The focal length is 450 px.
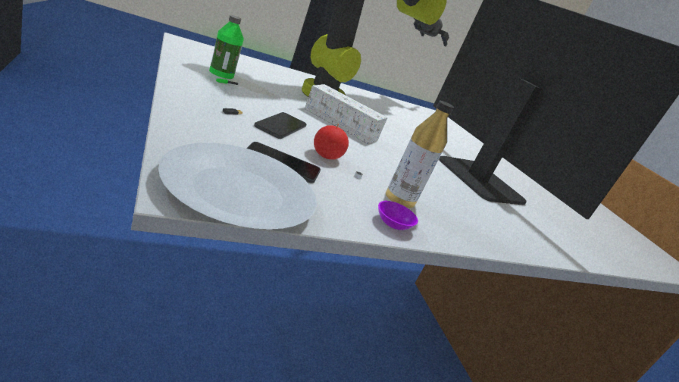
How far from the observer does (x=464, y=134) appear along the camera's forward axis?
5.323 ft

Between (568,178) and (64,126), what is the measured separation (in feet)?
8.050

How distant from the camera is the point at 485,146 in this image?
1.192m

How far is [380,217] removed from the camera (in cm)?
81.9

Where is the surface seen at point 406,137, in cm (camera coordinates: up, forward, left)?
(15.8, 133.8, -19.8)

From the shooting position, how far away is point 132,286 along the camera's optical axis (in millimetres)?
1657

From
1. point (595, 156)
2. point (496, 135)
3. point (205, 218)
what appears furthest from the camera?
point (496, 135)

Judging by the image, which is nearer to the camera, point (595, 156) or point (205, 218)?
point (205, 218)

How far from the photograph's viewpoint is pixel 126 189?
2.143 m

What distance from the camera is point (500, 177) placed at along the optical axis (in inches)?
52.27

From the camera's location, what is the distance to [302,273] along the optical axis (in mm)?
2078

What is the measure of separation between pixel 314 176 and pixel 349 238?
0.182 meters

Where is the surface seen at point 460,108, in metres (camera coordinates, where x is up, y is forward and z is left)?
(0.239, 1.314, -0.351)

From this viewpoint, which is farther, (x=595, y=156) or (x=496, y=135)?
(x=496, y=135)

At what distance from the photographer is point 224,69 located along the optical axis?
1198 millimetres

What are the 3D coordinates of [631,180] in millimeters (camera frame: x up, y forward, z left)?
(32, 1401, -903)

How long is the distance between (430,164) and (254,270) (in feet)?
4.233

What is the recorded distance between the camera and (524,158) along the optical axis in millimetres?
1119

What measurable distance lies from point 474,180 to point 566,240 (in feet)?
0.859

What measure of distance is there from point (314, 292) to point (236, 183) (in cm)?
132.1

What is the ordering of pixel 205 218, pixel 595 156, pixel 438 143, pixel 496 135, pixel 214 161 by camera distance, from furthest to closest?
pixel 496 135
pixel 595 156
pixel 438 143
pixel 214 161
pixel 205 218

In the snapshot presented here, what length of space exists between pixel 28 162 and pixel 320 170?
1.783 meters

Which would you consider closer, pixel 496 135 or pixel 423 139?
pixel 423 139
